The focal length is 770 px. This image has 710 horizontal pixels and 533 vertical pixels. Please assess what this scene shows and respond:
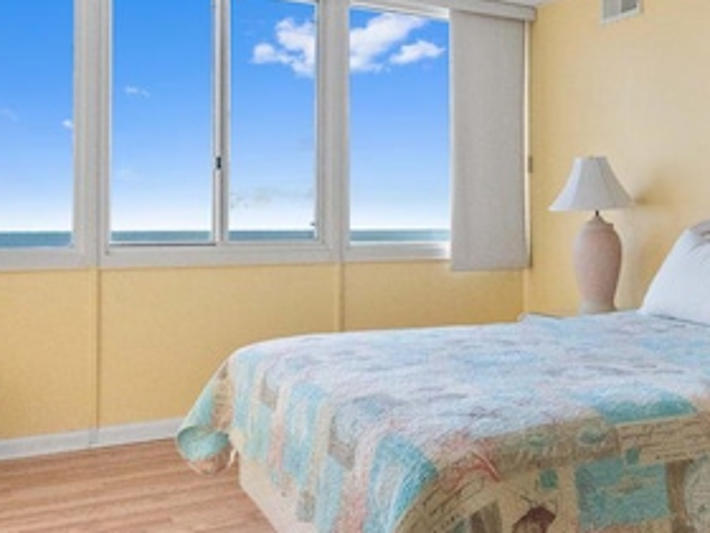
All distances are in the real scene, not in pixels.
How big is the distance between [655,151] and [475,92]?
1.34 metres

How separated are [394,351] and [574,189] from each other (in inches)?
72.2

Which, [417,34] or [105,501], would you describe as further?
[417,34]

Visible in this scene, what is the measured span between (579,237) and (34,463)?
2.83 m

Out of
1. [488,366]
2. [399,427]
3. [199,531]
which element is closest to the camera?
[399,427]

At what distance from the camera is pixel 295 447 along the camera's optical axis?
221cm

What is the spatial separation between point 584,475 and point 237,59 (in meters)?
3.50

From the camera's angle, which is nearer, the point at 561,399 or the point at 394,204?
the point at 561,399

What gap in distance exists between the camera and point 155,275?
434 centimetres

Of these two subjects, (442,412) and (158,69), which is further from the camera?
(158,69)

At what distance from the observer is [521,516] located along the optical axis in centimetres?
152

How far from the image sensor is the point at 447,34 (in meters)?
4.84

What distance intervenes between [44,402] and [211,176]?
1.36 m

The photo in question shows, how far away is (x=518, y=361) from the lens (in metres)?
2.28

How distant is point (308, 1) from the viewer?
4.57 meters

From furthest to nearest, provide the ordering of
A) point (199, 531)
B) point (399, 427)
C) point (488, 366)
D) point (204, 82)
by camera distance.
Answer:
point (204, 82) → point (199, 531) → point (488, 366) → point (399, 427)

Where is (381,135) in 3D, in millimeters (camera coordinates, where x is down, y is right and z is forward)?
(-807, 190, 4779)

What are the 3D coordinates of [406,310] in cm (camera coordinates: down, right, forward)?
(27, 35, 476)

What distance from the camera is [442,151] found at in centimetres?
487

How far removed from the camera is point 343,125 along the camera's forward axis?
4.59m

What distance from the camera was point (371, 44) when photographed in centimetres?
473

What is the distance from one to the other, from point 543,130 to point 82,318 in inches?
111

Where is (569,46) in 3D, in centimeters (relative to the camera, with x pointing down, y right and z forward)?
(-136, 132, 453)
